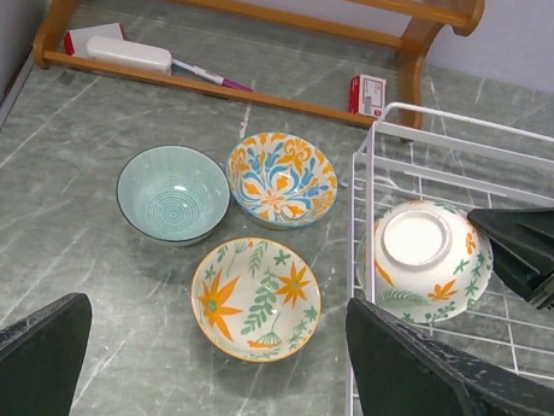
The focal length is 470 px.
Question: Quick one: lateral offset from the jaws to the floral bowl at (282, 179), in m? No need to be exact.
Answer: Right: 0.07 m.

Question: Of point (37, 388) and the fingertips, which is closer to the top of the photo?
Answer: The fingertips.

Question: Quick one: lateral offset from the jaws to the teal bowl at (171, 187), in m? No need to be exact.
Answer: Left: 0.06 m.

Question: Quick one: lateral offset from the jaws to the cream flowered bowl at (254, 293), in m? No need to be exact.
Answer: Right: 0.03 m.

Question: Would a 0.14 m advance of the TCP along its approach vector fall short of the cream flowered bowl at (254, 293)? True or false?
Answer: True.

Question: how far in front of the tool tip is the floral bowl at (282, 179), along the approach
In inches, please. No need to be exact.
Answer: 13 in.

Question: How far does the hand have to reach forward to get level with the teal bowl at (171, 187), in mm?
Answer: 285 mm.

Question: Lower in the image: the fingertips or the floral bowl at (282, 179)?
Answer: The fingertips.

